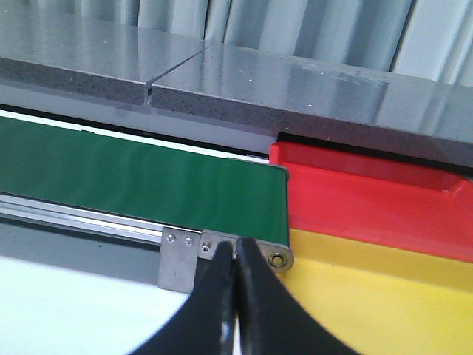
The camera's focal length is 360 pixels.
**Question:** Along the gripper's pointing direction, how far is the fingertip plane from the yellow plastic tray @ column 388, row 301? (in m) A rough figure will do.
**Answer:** about 0.20m

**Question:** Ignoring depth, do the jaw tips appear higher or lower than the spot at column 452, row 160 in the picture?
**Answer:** lower

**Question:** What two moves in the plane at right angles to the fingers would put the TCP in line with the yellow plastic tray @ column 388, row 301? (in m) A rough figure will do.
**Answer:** 0.15m right; 0.18m down

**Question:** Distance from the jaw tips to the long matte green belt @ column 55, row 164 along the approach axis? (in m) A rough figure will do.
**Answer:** about 0.25m

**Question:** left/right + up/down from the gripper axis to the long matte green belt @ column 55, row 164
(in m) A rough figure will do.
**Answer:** 0.19m left; 0.06m down

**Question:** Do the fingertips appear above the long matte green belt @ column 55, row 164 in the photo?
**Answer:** no

